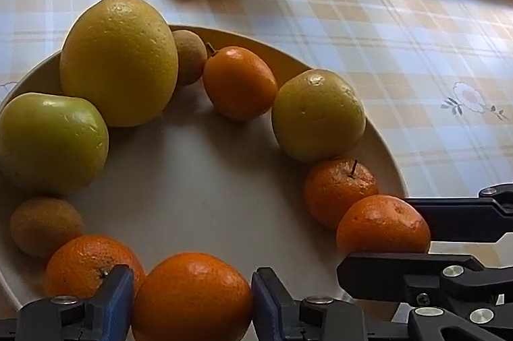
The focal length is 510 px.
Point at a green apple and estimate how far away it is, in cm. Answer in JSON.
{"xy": [49, 139], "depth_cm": 19.1}
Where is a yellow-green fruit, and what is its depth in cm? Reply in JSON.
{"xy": [317, 114], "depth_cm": 23.3}
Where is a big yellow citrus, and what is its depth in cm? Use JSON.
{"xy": [119, 67], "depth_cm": 21.4}
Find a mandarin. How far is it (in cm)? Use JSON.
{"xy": [192, 311], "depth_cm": 12.8}
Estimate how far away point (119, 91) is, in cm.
21.8
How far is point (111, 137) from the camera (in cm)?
24.8
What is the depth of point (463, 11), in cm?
42.2
